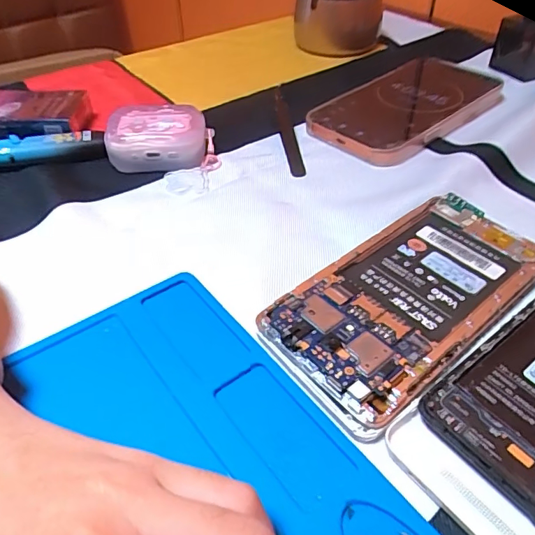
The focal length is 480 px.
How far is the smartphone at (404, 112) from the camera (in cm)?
37.4
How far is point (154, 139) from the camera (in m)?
0.312
